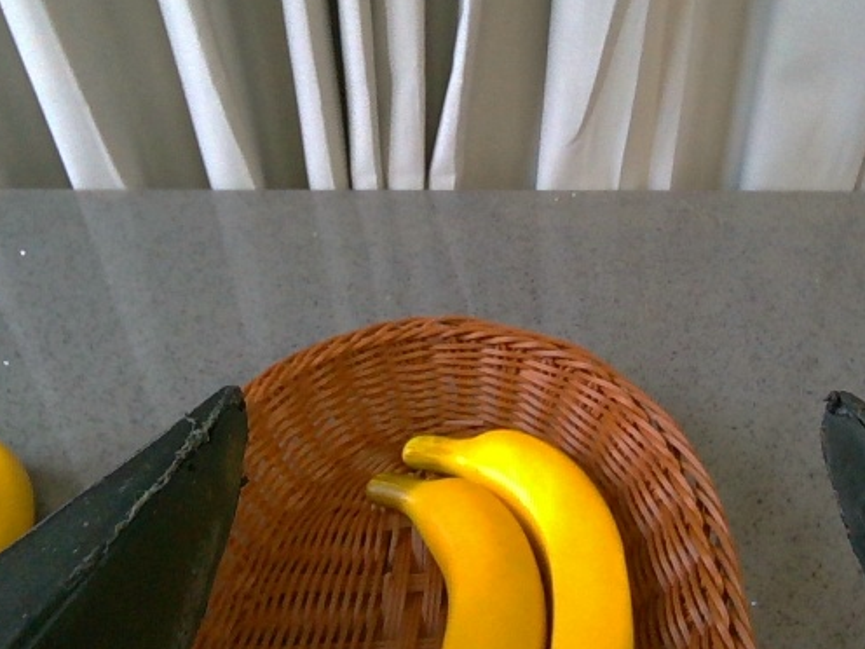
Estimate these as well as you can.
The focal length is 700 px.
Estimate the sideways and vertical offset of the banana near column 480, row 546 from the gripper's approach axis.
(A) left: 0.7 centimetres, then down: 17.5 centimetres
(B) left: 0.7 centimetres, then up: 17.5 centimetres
A
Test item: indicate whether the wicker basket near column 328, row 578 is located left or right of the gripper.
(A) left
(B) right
A
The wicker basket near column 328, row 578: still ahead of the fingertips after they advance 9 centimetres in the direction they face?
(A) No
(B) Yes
B
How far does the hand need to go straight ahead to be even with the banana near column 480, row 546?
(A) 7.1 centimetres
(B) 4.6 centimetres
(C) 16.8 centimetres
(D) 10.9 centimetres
D
